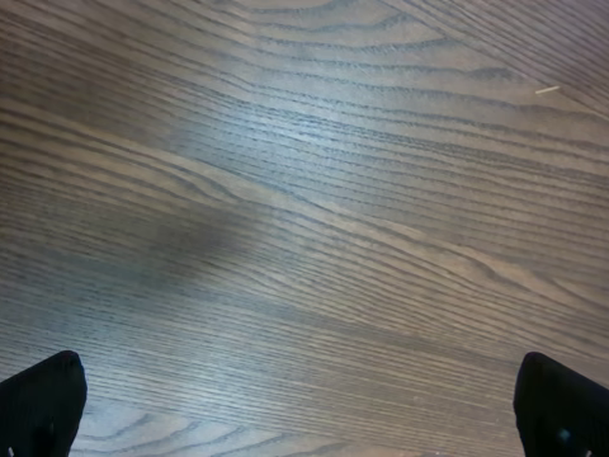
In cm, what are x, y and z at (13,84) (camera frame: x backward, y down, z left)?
(-20.2, -7.2, 14.6)

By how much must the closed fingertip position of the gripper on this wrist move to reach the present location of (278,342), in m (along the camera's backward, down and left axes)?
(-0.175, 0.040, 0.014)

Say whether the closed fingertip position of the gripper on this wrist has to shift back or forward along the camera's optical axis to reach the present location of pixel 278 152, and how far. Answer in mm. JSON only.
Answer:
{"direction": "forward", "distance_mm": 148}

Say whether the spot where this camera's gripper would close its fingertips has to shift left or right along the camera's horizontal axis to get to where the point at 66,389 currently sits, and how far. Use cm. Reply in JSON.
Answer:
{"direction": "left", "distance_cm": 4.8}

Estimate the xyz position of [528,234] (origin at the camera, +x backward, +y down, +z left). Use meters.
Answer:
(-0.302, 0.004, -0.163)

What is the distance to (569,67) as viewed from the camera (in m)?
0.281

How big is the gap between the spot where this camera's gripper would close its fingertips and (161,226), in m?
0.164

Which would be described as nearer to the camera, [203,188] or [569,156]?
[203,188]

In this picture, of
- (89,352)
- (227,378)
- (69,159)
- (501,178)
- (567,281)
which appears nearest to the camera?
(69,159)

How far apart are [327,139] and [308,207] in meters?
0.043

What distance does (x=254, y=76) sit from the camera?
230 mm

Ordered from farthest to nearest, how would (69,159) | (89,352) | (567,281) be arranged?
1. (567,281)
2. (89,352)
3. (69,159)

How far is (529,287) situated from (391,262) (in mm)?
120

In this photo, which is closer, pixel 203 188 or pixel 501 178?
pixel 203 188

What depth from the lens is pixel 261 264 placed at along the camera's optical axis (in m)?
0.255

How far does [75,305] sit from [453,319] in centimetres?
25.1

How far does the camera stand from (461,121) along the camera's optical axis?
0.269 m

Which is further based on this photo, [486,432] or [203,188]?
[486,432]

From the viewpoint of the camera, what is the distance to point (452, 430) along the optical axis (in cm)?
32.5

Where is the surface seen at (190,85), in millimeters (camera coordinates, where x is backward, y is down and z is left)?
(-223, -78, 62)

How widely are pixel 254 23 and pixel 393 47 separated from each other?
84 mm

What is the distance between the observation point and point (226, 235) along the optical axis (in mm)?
246

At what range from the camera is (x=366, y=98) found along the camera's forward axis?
0.818 feet

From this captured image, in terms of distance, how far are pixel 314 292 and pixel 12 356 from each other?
0.181m

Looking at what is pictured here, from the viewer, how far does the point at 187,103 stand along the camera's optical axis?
22.4cm

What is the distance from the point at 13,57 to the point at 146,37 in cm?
6.5

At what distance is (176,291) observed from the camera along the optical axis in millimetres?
245
